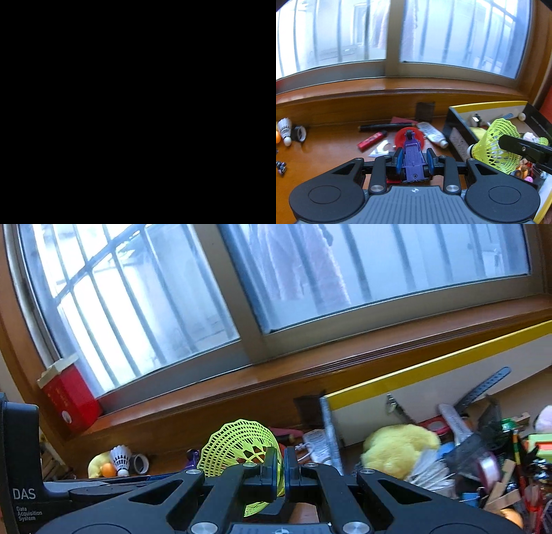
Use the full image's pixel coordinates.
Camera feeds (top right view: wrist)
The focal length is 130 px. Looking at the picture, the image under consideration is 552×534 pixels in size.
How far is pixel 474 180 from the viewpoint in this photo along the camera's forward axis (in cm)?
6.9

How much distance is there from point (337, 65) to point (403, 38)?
0.808ft

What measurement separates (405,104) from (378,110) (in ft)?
0.26

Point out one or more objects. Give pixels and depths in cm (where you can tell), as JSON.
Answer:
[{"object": "red round lid", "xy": [400, 138], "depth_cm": 30.0}, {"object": "white shuttlecock", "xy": [284, 127]}, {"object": "bench", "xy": [333, 155], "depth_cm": 25.9}, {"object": "red lighter", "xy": [372, 140], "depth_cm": 30.1}, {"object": "white tube", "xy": [433, 134], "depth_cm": 34.9}, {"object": "black pen", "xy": [384, 127], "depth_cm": 34.3}]

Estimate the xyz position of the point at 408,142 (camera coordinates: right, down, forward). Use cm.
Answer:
(-0.9, 2.7, 15.4)

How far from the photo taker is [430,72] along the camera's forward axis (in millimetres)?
432

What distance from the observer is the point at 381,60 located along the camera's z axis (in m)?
0.40

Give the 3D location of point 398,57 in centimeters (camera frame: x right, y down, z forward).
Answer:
(-5.7, -19.7, 37.2)

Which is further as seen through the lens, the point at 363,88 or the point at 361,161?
the point at 363,88

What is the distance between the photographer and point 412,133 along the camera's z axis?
16.2 centimetres

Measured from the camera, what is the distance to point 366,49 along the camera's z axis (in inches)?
17.40

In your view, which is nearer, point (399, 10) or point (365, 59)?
point (399, 10)

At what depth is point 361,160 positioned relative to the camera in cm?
9.2

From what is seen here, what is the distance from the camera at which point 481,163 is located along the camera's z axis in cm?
8.9

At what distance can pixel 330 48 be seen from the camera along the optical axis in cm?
38.7

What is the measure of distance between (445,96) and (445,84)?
0.06 metres

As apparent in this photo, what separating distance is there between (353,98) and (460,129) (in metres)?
0.28

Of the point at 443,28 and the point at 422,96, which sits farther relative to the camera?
the point at 443,28
